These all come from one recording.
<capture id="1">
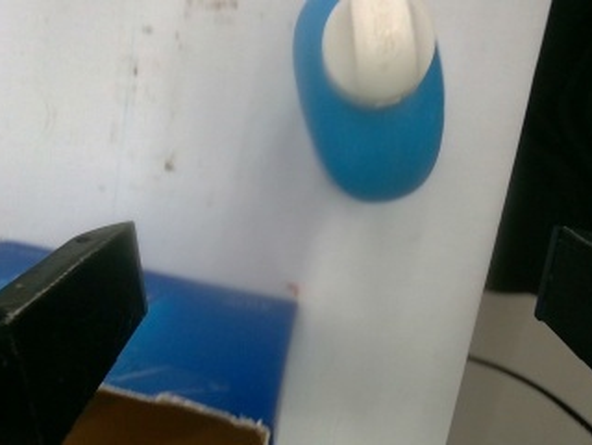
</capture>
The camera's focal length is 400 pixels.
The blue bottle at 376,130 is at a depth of 5 inches.
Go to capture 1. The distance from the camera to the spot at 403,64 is 4 inches.
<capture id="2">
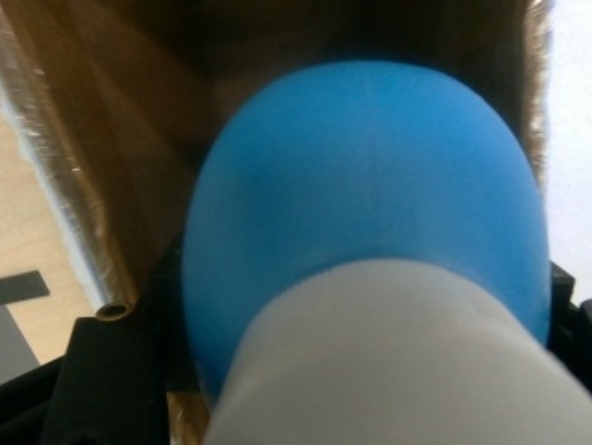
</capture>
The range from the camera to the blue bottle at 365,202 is 3 inches.
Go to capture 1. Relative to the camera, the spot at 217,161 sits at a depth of 12 inches.
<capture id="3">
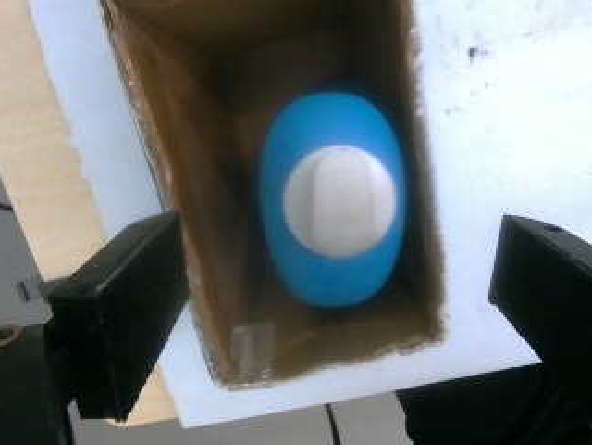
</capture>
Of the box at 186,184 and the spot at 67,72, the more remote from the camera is the spot at 67,72.
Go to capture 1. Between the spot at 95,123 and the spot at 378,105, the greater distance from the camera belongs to the spot at 95,123.
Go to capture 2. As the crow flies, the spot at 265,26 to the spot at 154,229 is 6 inches.
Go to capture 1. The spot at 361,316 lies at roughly 12 inches from the camera.
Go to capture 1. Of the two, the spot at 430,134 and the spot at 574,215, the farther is the spot at 574,215.
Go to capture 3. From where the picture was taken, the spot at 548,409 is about 17 inches away.
